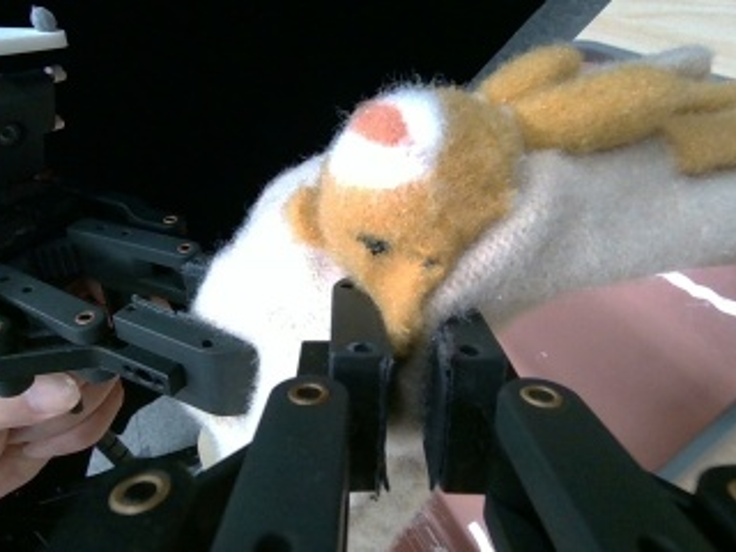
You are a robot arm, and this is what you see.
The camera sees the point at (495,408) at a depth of 7.8 centimetres.
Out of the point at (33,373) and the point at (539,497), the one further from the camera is the point at (33,373).
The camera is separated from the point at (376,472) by 8.1 centimetres.
